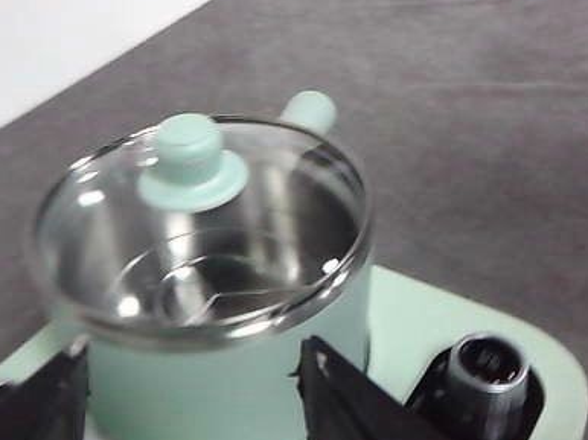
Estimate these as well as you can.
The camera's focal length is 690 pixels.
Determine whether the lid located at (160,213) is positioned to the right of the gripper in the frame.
No.
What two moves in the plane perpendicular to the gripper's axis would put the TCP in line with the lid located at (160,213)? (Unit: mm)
left 17 / down 55
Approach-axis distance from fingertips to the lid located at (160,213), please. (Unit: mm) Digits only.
206
